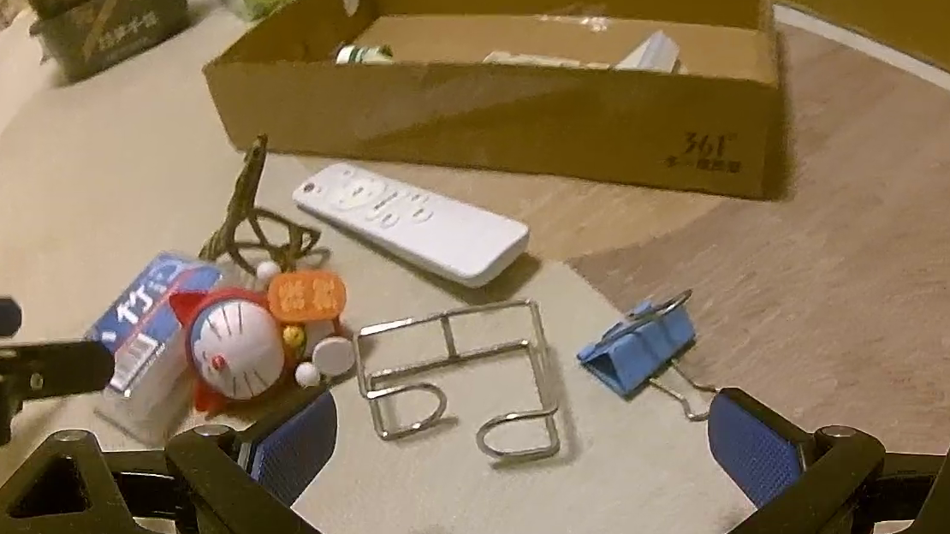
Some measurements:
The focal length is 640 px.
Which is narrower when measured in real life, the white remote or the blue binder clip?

blue binder clip

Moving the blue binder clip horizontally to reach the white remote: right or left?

left

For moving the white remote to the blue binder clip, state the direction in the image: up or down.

down

